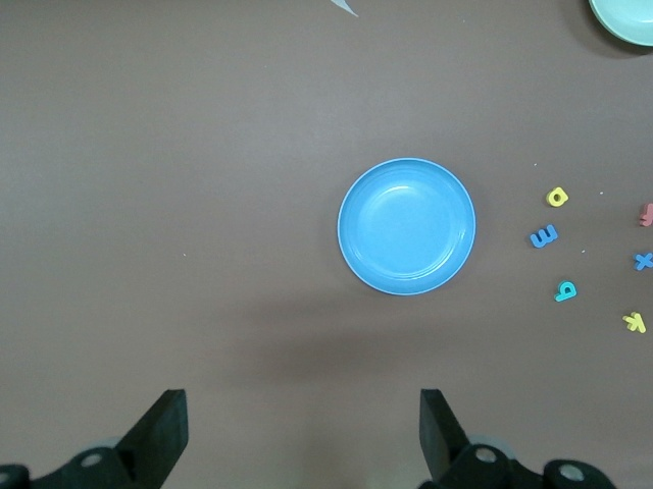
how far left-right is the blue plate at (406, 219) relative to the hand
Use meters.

right by 0.122

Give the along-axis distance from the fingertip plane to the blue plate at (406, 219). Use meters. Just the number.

0.423

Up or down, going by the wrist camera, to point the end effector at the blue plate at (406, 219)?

up

